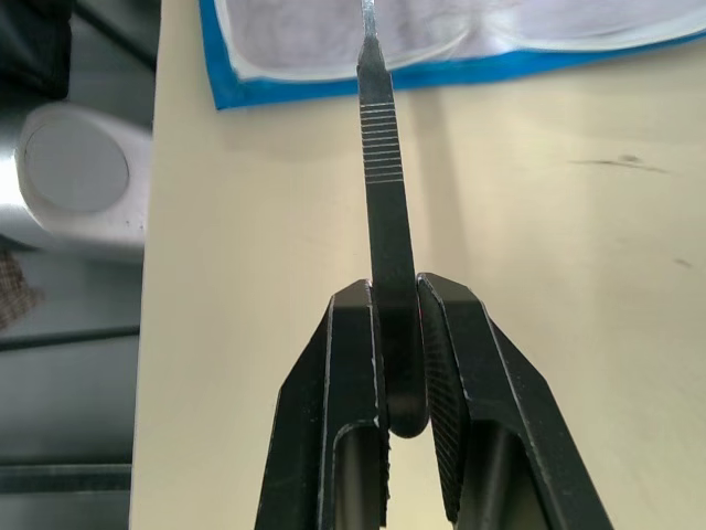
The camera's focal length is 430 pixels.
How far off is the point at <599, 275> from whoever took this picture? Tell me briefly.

The depth of the point at <599, 275> is 14.4 centimeters.

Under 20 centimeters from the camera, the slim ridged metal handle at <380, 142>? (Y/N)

Y

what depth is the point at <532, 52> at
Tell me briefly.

Measured from the camera, the point at <532, 52> is 14.1 centimeters away.

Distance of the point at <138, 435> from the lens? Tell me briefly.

The point at <138, 435> has a depth from the camera of 13.4 centimeters.

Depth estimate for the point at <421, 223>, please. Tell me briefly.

The point at <421, 223> sits 14.3 centimeters from the camera.

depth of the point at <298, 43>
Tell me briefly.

The camera is separated from the point at <298, 43> by 13.8 centimeters.

